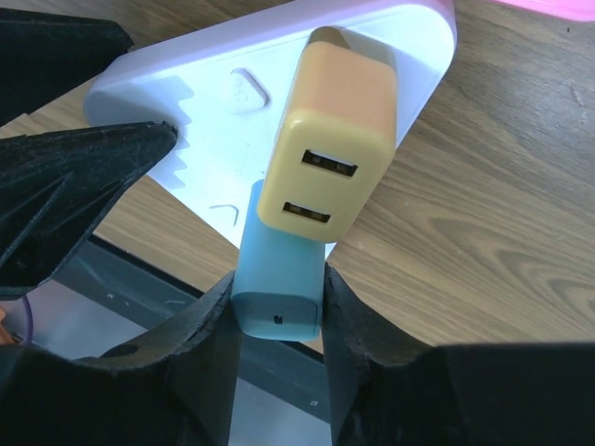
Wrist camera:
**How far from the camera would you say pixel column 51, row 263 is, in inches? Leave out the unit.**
5.8

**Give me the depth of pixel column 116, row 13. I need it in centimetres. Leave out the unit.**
17.2

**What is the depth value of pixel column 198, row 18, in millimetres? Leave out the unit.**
159

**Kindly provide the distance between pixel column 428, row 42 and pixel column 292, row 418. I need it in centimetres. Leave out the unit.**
48.1

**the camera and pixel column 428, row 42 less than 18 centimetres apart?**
Yep.

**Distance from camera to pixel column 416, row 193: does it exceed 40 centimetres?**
Nope.

